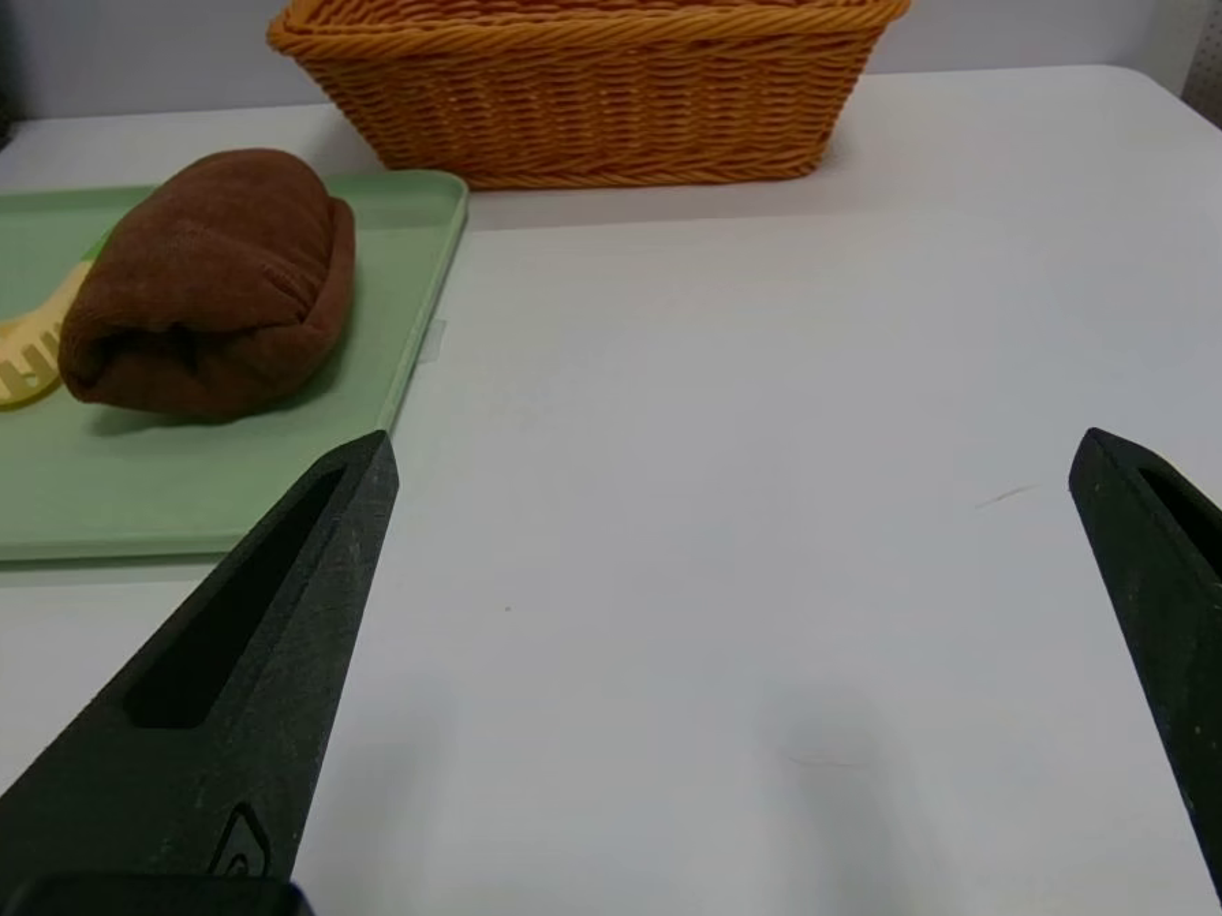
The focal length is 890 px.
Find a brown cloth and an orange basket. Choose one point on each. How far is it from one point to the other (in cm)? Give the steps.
Brown cloth: pixel (206, 316), depth ≈ 28.4 cm
Orange basket: pixel (522, 93), depth ≈ 40.8 cm
Gap in the image plane ≈ 15.3 cm
Depth gap = 40.8 - 28.4 = 12.4 cm
Total distance = √(gap in the image plane² + depth gap²) = √(15.3² + 12.4²) = 19.7 cm
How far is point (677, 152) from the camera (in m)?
0.44
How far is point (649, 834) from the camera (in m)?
0.20
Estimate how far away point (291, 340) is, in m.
0.30
